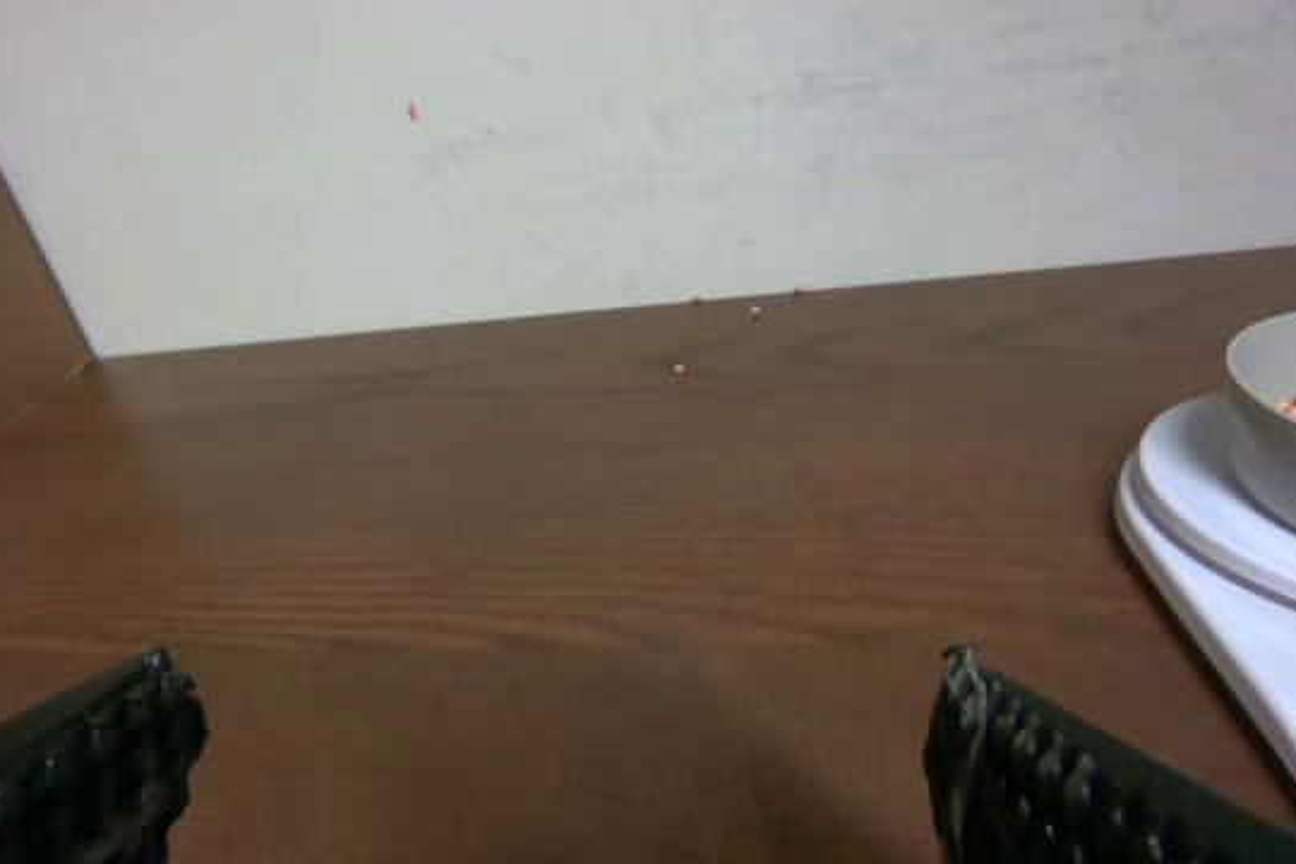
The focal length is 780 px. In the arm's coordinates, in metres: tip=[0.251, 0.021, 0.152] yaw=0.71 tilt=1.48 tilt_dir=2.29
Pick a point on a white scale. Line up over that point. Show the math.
White scale: pixel (1239, 572)
Spot straight below the gripper: below the image
Gap right in the image ~ 0.210 m
Gap up in the image ~ 0.136 m
Image right, in the arm's axes = (cos(yaw), sin(yaw)) = (cos(0.71), sin(0.71)) = (0.758, 0.652)
Image up, in the arm's axes = (-sin(yaw), cos(yaw)) = (-0.652, 0.758)
Move = gap right * image right + gap up * image up = 0.210 * (0.758, 0.652) + 0.136 * (-0.652, 0.758) = (0.071, 0.240) m
Goal = tip + move = (0.251, 0.021) + (0.071, 0.240) = (0.322, 0.261) m
Length of the move = sqrt(0.071**2 + 0.240**2) = 0.250 m
Already lined up (within 0.02 m)? 0.250 >= 0.02, so no
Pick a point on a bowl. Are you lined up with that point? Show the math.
Bowl: pixel (1280, 349)
Spot straight below the gripper: below the image
Gap right in the image ~ 0.266 m
Gap up in the image ~ 0.209 m
Image right, in the arm's axes = (cos(yaw), sin(yaw)) = (cos(0.71), sin(0.71)) = (0.758, 0.652)
Image up, in the arm's axes = (-sin(yaw), cos(yaw)) = (-0.652, 0.758)
Move = gap right * image right + gap up * image up = 0.266 * (0.758, 0.652) + 0.209 * (-0.652, 0.758) = (0.065, 0.332) m
Goal = tip + move = (0.251, 0.021) + (0.065, 0.332) = (0.316, 0.353) m
Length of the move = sqrt(0.065**2 + 0.332**2) = 0.338 m
Lined up (within 0.02 m)? 0.338 >= 0.02, so no
